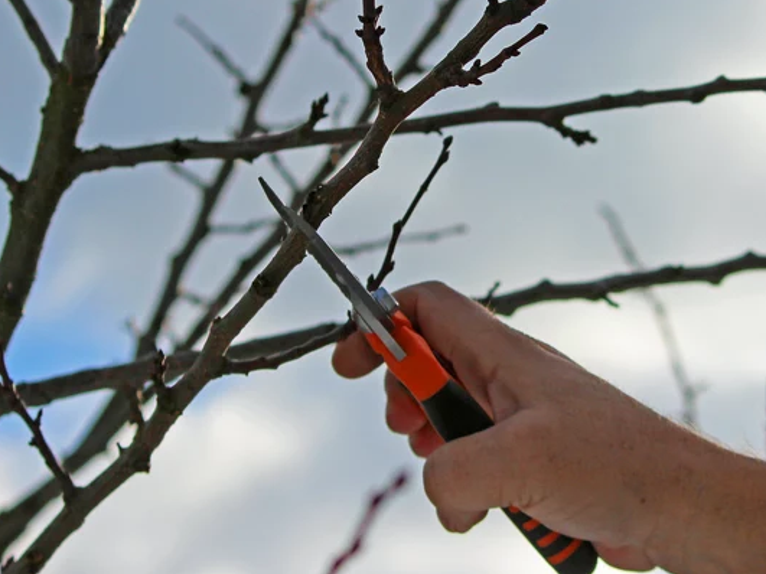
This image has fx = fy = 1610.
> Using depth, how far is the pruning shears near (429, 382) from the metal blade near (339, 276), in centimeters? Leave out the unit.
6.4
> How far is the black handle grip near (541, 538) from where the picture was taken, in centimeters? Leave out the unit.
66.0
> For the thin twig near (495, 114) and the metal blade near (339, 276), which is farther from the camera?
thin twig
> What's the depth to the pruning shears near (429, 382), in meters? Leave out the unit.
0.659
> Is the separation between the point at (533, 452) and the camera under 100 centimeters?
Yes
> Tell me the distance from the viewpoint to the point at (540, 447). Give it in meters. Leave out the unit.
0.615
